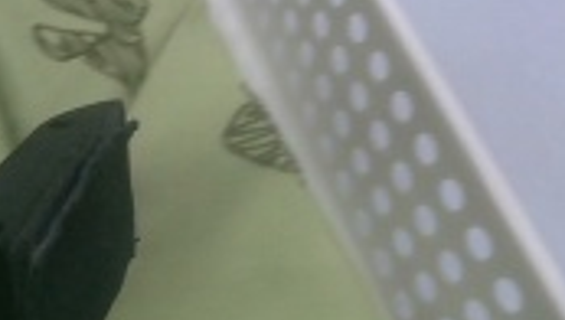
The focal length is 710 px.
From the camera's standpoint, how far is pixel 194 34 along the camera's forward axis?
21.3cm

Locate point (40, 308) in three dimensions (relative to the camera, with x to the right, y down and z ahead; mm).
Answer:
(-23, 14, 68)

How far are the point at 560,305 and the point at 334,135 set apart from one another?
94 mm

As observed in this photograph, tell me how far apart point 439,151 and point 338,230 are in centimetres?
6.6

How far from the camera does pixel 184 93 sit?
20.1cm

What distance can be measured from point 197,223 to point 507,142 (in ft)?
0.483

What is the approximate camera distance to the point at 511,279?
0.173 metres

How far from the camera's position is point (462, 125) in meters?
0.180

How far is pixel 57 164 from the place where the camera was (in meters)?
0.079

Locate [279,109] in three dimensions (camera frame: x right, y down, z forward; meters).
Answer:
(-0.001, -0.019, 0.255)

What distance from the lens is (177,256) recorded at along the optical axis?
0.598 feet

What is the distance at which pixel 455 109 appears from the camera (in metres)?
0.182

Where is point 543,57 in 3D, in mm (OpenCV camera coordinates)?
(115, -45, 307)

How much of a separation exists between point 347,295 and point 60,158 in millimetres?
117

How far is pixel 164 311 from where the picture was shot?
0.580ft

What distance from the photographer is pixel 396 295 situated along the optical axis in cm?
22.0
